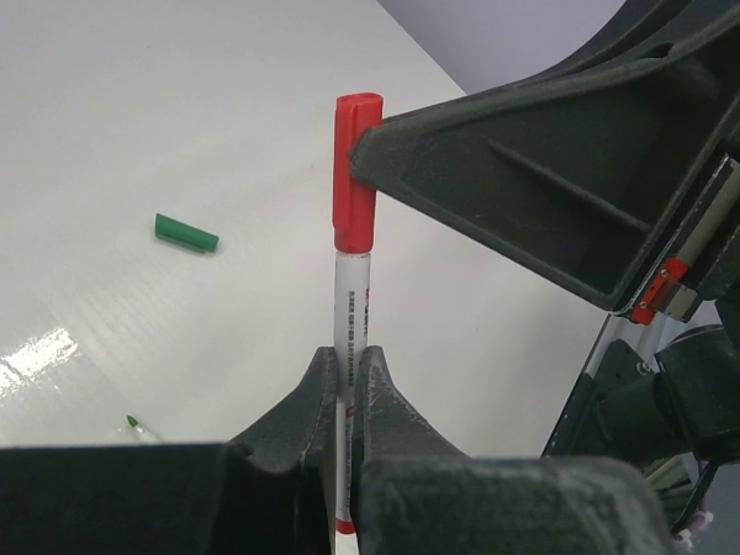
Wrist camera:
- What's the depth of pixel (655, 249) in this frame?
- 12.5 centimetres
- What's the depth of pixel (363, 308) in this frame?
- 13.2 centimetres
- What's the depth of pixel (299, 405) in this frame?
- 9.8 centimetres
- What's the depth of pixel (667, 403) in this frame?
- 34.7 centimetres
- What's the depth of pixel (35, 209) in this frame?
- 28.5 centimetres
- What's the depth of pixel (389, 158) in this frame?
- 11.8 centimetres
